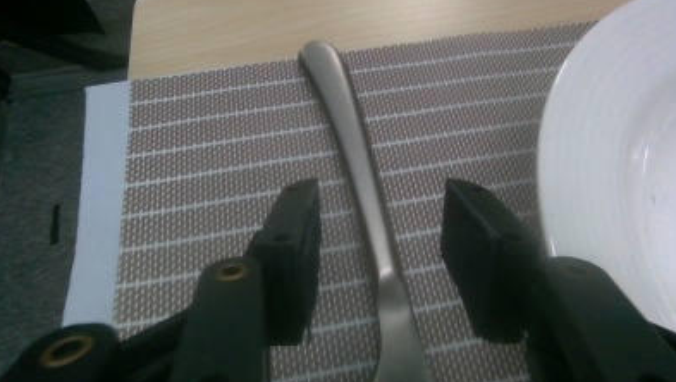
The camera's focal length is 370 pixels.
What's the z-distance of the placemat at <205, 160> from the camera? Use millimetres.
About 146 mm
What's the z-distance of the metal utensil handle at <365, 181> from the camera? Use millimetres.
About 139 mm
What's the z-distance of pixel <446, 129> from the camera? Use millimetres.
About 151 mm
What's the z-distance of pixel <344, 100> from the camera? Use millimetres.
About 152 mm
